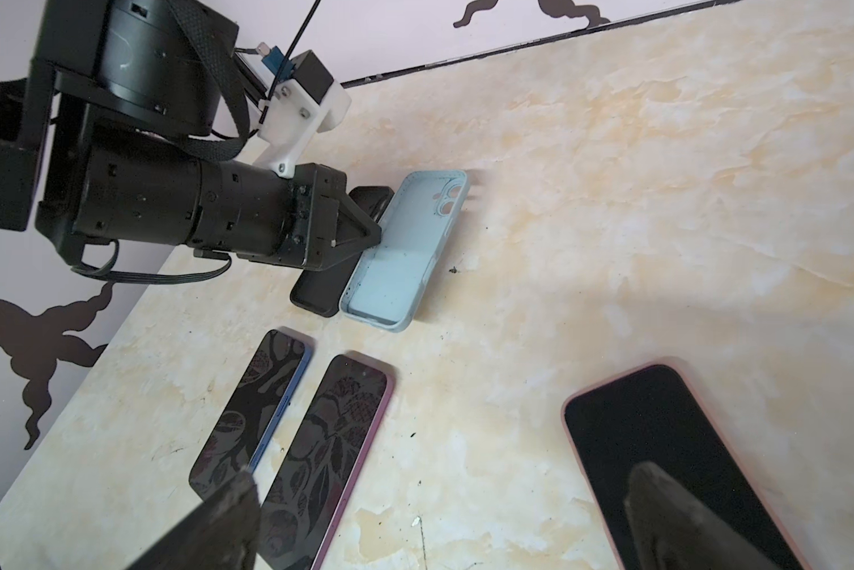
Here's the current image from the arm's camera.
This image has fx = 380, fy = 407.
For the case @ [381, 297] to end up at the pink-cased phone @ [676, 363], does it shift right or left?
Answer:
right
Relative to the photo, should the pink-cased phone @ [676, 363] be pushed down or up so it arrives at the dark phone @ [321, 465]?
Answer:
down
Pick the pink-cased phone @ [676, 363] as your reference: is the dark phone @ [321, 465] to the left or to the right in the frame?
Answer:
left
